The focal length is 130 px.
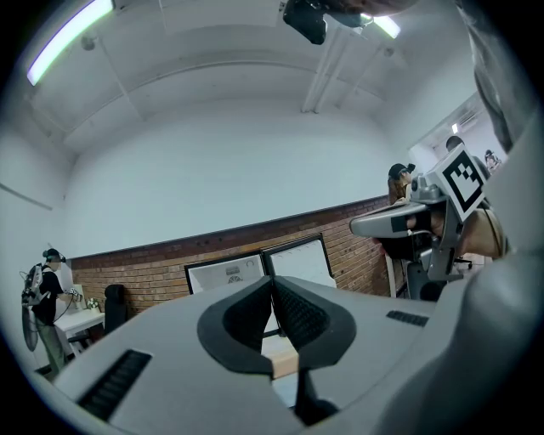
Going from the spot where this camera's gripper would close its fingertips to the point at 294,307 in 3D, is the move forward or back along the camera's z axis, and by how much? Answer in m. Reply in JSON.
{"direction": "back", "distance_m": 0.030}

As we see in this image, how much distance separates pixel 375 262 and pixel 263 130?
6.222 ft

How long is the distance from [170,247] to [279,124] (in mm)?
1609

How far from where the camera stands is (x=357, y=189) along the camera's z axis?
4.042 feet

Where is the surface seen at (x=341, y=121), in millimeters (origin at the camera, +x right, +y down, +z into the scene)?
(1029, -1410, 1512)

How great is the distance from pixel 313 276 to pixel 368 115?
3163 millimetres

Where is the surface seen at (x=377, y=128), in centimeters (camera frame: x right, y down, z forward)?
(205.0, -169.1, 177.1)

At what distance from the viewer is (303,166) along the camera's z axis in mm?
1150

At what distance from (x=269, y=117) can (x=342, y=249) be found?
1614 millimetres

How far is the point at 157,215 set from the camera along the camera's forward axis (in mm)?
805

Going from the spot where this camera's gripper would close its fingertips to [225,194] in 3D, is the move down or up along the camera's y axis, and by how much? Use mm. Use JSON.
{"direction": "up", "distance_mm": 214}

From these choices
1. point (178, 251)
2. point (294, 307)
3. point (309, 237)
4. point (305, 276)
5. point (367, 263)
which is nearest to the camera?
point (294, 307)

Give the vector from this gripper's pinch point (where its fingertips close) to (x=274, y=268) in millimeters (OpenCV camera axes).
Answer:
(6, 194, 459)

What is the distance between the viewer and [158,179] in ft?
2.83

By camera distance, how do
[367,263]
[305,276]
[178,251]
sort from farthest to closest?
[367,263]
[178,251]
[305,276]

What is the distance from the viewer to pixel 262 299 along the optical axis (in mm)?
94

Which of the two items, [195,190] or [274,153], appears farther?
[274,153]

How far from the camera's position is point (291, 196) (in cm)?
105.3

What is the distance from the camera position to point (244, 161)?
3.424 ft

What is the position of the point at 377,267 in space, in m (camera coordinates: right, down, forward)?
(1.233, 0.602, 1.186)

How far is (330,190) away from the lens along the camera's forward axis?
1.15 metres

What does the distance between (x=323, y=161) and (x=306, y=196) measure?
48.0 centimetres

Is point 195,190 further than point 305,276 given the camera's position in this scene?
Yes

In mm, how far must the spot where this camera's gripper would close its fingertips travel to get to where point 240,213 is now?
866

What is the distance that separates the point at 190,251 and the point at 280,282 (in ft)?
3.55

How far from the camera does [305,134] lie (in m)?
1.27

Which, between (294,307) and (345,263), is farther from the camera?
(345,263)
